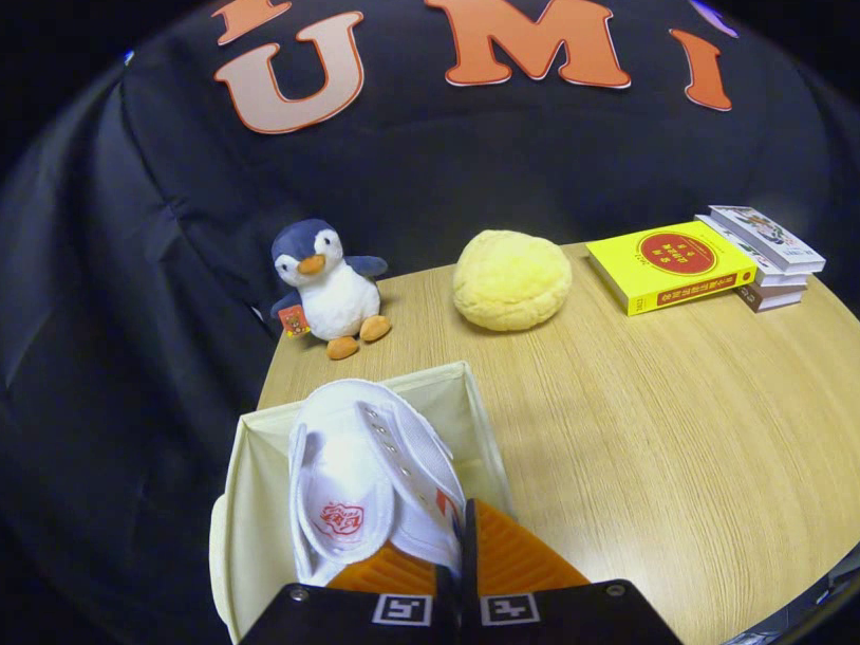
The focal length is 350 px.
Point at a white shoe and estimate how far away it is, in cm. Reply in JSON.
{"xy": [390, 482], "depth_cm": 12.2}
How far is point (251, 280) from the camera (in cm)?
72.8
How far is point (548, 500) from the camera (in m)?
0.31
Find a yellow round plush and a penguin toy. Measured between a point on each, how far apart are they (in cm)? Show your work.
Yellow round plush: pixel (512, 273), depth ≈ 40.6 cm
Penguin toy: pixel (330, 276), depth ≈ 44.6 cm
Offset in the image plane ≈ 24.4 cm
Depth offset = 44.6 - 40.6 = 4.0 cm
Straight-line distance = √(offset in the image plane² + depth offset²) = √(24.4² + 4.0²) = 24.7 cm
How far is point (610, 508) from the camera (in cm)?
28.8
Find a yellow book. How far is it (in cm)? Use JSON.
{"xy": [668, 265], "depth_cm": 44.1}
